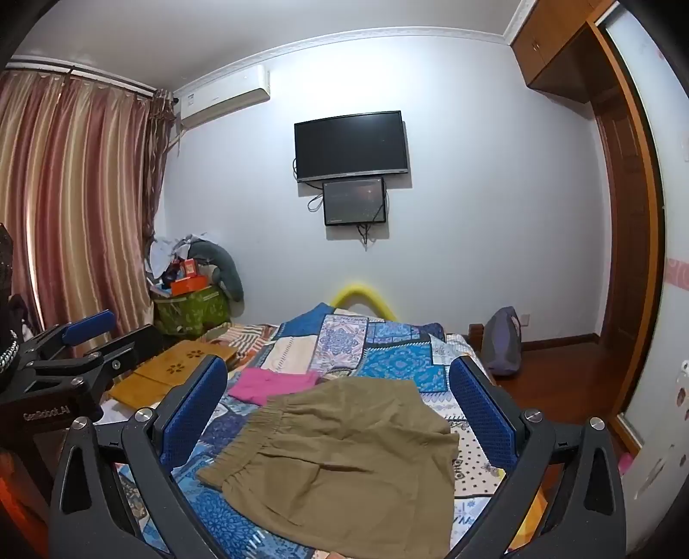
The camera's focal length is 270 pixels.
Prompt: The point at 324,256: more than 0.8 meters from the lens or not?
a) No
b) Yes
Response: b

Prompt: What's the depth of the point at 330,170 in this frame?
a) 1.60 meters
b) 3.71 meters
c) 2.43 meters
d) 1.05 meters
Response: a

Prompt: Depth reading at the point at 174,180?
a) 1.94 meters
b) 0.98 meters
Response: a

